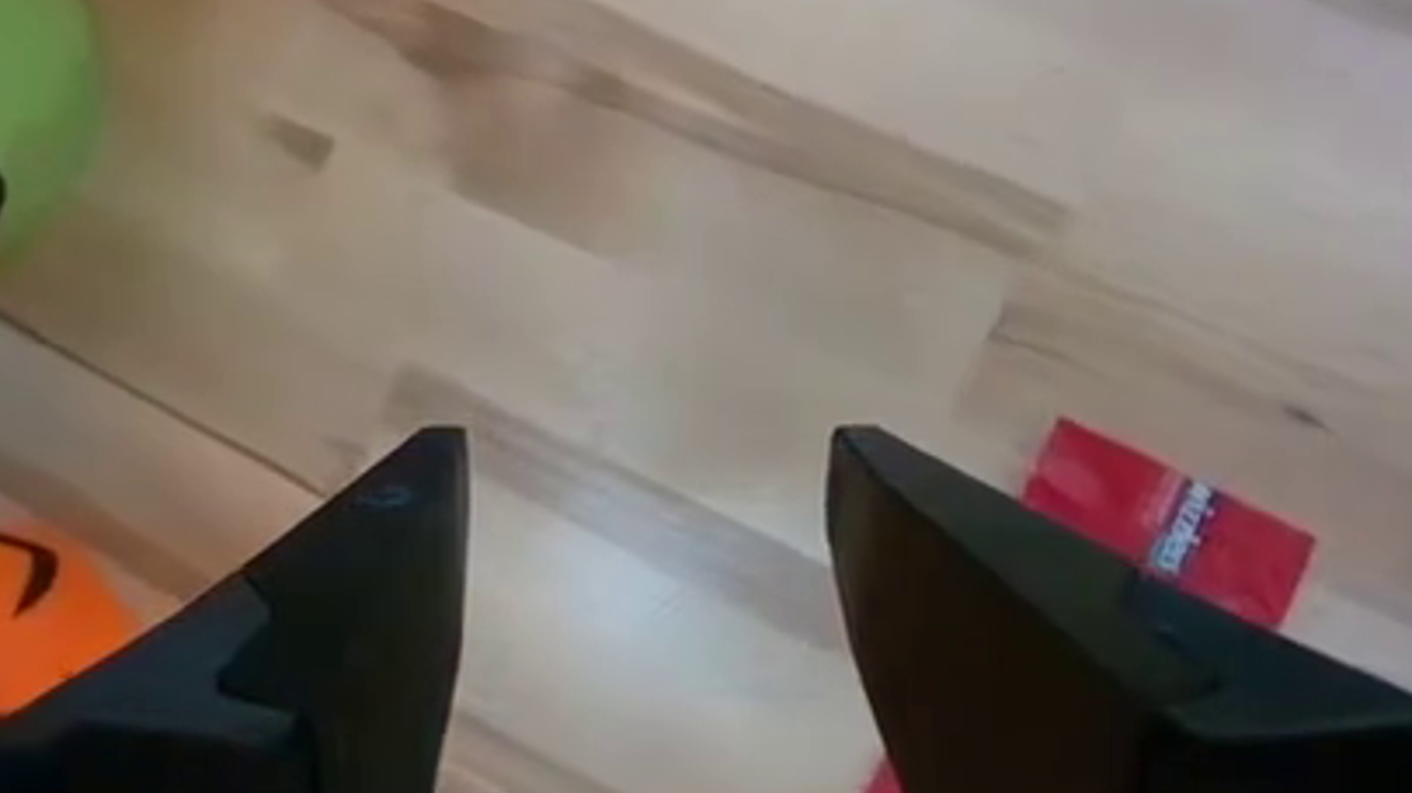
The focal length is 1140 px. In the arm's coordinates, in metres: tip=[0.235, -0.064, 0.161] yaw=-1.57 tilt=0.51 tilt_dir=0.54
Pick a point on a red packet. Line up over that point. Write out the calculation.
Red packet: at (1145, 530)
Going straight down, the gripper lands at: (811, 428)
Error right in the image ≈ 0.074 m
Error up in the image ≈ -0.022 m
Image right, in the arm's axes = (cos(yaw), sin(yaw)) = (cos(-1.57), sin(-1.57)) = (0.001, -1.000)
Image up, in the arm's axes = (-sin(yaw), cos(yaw)) = (1.000, 0.001)
Move = error right * image right + error up * image up = 0.074 * (0.001, -1.000) + (-0.022) * (1.000, 0.001) = (-0.022, -0.074) m
Target = tip + move = (0.235, -0.064) + (-0.022, -0.074) = (0.213, -0.138) m
Length of the move = sqrt((-0.022)^2 + (-0.074)^2) = 0.077 m
Lined up to begin with (within 0.02 m)? 0.077 >= 0.02, so no
